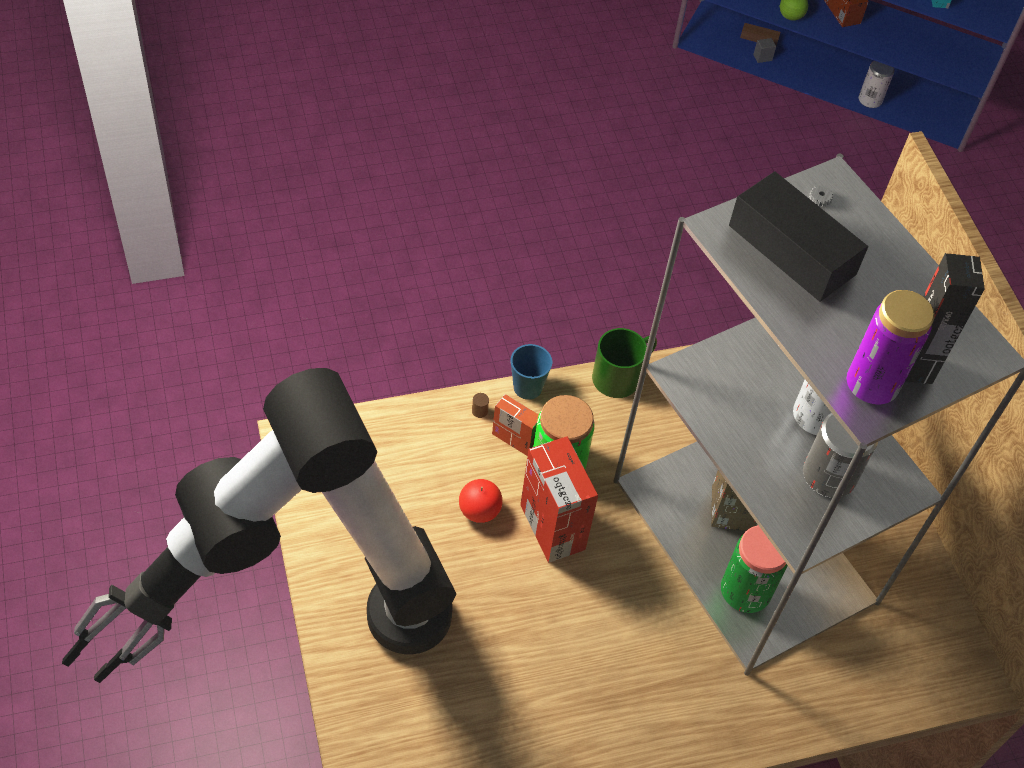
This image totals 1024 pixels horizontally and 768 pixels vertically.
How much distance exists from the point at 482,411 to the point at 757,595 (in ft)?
1.748

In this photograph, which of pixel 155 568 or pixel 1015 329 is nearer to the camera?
pixel 155 568

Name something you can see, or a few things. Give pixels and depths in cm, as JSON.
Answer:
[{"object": "box", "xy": [797, 236], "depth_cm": 167.0}, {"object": "cup", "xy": [530, 370], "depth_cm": 235.5}]

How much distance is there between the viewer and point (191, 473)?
1691 millimetres

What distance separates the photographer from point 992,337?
5.494 feet

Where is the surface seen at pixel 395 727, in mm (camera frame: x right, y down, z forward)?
(-165, 486, 2010)

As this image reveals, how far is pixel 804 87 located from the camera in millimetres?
3907

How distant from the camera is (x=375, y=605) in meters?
2.077

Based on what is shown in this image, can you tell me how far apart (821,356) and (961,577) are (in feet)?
2.408

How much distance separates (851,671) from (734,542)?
0.260 m

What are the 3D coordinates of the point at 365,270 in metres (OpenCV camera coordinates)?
(-0.355, -0.275, 3.445)

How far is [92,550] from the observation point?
2.973 meters

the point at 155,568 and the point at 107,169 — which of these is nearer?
the point at 155,568

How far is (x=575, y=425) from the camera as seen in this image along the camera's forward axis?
2162mm

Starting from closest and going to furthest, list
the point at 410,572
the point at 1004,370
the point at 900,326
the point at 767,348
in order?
the point at 900,326
the point at 1004,370
the point at 410,572
the point at 767,348

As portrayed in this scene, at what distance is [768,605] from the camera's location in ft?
7.055

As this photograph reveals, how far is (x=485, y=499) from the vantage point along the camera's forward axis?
216.1 centimetres

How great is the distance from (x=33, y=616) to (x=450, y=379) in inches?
40.88
